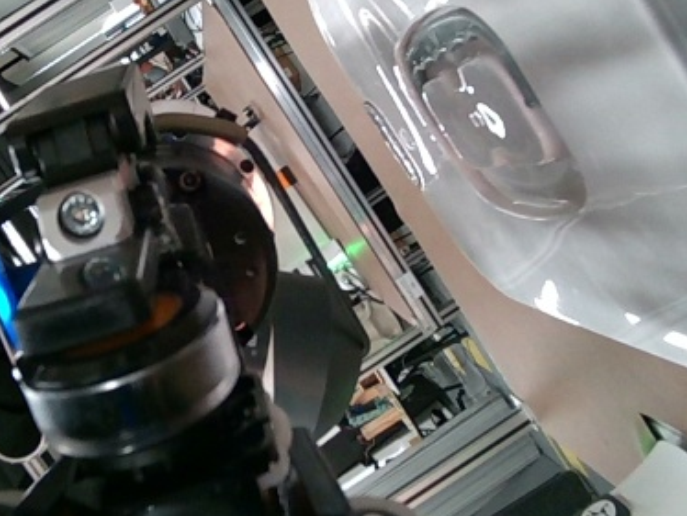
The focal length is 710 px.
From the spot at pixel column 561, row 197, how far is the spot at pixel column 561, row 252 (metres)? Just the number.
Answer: 0.042
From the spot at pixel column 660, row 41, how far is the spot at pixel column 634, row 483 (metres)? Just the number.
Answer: 0.724
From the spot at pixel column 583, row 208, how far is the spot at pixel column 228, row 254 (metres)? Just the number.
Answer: 0.130
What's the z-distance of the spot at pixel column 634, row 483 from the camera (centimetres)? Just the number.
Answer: 80.2
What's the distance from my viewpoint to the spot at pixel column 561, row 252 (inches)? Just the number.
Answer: 12.5
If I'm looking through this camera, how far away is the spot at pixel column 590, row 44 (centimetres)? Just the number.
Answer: 20.1
